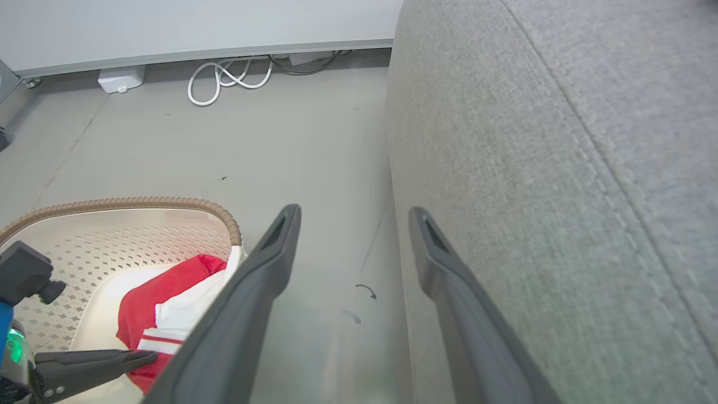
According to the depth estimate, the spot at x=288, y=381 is 336 millimeters from the camera.
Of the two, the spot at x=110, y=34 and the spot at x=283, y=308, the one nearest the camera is the spot at x=283, y=308.
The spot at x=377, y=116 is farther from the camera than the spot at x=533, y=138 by 476 millimeters.
